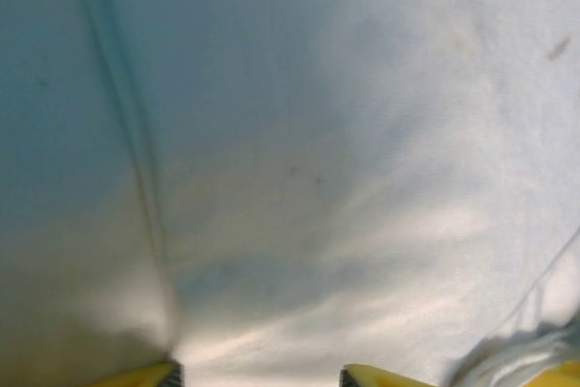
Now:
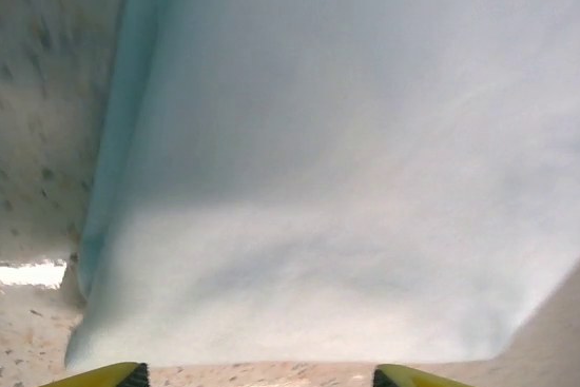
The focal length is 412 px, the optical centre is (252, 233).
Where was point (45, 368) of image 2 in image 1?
out of view
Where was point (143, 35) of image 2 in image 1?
out of view
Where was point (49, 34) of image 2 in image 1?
out of view
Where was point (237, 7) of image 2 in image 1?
out of view
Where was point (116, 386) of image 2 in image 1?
on the gripper
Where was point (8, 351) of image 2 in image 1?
out of view
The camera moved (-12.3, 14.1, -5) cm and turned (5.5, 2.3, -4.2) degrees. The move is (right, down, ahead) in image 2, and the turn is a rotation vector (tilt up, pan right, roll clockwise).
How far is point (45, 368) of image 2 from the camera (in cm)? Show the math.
In image 1: out of view, so can't triangulate
Estimated depth: about 13.2 cm
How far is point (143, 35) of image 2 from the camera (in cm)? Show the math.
In image 1: out of view, so can't triangulate
Estimated depth: about 10.3 cm
